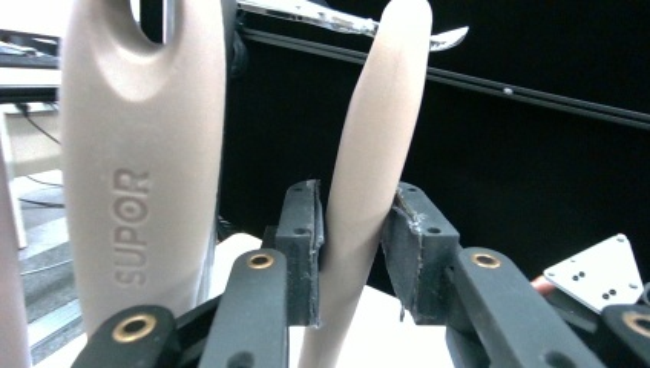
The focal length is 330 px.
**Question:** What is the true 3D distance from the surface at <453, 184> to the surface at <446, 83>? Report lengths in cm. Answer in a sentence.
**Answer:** The straight-line distance between the surface at <453, 184> and the surface at <446, 83> is 33.5 centimeters.

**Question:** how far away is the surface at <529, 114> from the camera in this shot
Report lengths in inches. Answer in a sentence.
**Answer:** The z-distance from the camera to the surface at <529, 114> is 39.6 inches.

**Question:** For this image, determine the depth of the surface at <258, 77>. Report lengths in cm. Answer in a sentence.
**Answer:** Seen from the camera, the surface at <258, 77> lies at a depth of 127.1 centimeters.

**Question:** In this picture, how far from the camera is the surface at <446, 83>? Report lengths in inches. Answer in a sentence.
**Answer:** The estimated depth of the surface at <446, 83> from the camera is 41.4 inches.

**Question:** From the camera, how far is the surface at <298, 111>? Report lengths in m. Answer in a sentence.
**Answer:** Seen from the camera, the surface at <298, 111> lies at a depth of 1.255 meters.

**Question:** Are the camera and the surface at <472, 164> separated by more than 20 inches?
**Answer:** Yes

